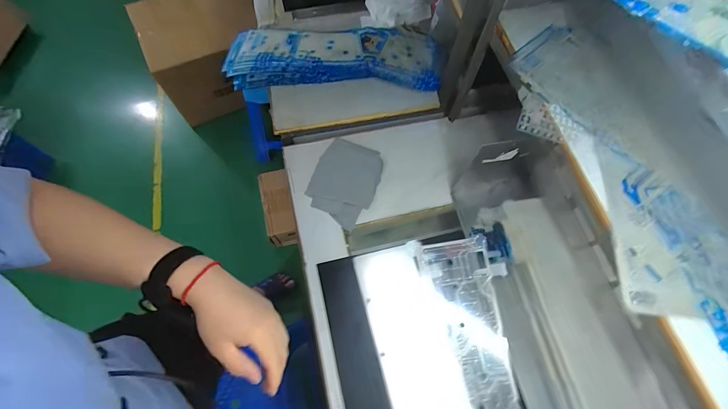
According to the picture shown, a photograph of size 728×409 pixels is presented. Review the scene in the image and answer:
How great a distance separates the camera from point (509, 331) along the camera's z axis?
21.72 inches

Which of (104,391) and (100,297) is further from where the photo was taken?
(100,297)

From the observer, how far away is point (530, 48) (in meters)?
0.481

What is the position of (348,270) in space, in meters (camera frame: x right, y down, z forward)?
(-0.029, 0.120, 0.583)

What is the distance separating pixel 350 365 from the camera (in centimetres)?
56.8

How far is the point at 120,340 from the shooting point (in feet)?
1.626

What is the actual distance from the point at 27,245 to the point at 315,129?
0.508 m

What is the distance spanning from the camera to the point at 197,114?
5.184 feet

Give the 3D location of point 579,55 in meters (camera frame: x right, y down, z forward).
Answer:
(0.323, -0.223, 0.481)

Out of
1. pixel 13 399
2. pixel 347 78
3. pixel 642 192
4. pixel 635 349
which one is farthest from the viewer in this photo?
pixel 347 78

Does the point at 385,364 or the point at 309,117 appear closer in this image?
the point at 385,364

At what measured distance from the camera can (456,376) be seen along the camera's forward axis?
531 mm

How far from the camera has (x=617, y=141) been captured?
42.2 centimetres

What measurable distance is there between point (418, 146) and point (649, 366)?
521 millimetres

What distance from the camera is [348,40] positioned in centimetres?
75.3

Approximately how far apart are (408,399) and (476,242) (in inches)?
11.08

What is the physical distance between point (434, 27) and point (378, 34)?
170 millimetres

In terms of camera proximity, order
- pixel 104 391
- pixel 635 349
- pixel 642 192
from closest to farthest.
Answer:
1. pixel 104 391
2. pixel 642 192
3. pixel 635 349

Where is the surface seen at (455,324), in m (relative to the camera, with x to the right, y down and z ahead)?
(0.159, 0.209, 0.557)

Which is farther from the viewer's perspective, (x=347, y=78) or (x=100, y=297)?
(x=347, y=78)

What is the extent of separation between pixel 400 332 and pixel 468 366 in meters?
0.124

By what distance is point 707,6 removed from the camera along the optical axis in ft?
0.830

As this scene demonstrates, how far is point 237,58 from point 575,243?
0.785m
